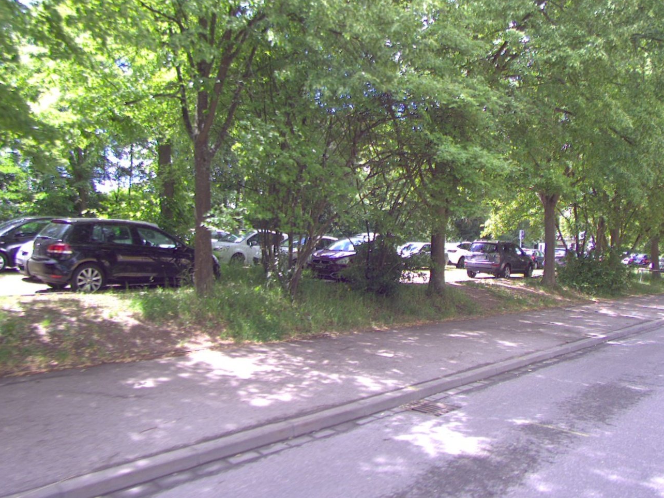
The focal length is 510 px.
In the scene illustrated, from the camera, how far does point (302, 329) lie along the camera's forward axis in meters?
8.93

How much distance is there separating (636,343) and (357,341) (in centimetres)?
599

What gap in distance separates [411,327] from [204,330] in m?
4.32

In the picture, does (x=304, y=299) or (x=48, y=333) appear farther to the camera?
(x=304, y=299)

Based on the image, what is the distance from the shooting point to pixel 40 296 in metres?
8.46

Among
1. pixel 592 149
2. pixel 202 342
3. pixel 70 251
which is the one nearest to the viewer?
pixel 202 342

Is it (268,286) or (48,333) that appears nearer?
(48,333)

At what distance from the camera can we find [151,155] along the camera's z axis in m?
17.8

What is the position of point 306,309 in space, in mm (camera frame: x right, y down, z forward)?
(-489, 1111, 9759)

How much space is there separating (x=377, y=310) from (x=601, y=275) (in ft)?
50.0

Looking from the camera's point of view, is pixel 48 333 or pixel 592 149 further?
pixel 592 149

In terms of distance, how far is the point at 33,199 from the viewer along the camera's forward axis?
28.3 meters

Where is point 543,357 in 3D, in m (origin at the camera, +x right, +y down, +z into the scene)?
(3.45, 1.71, 8.58)

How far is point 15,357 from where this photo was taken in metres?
5.75

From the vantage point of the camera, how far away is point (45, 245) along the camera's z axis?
31.2 ft

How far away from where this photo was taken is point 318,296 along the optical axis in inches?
442

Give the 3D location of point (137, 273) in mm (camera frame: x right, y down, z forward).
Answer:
(-4012, 483, 10400)

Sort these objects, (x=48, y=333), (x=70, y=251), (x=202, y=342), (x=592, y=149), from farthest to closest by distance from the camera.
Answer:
1. (x=592, y=149)
2. (x=70, y=251)
3. (x=202, y=342)
4. (x=48, y=333)

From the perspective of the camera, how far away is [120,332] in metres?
7.12

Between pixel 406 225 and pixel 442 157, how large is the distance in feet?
11.3

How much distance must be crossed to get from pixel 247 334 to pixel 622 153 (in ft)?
33.5

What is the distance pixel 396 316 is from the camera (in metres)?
11.3

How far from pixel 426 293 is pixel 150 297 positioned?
25.5ft
